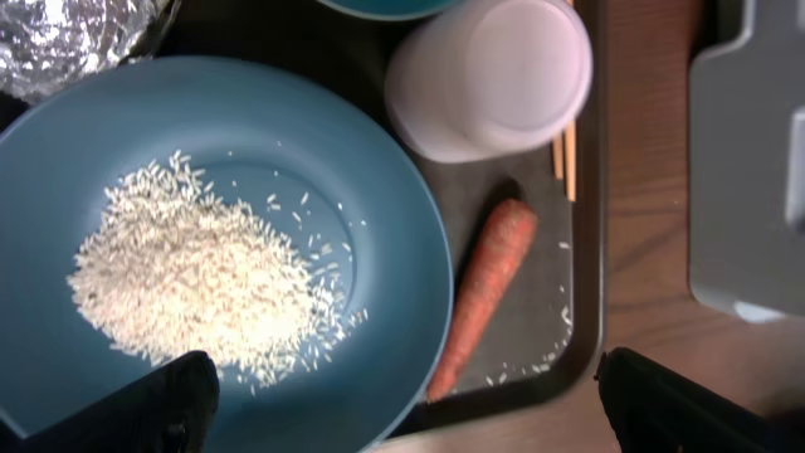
- Which side of the carrot is its far side from the gripper, right or left, as the camera sees it?
- right
- Seen from the camera, to align the gripper with the carrot, should I move the gripper right or left?
- right
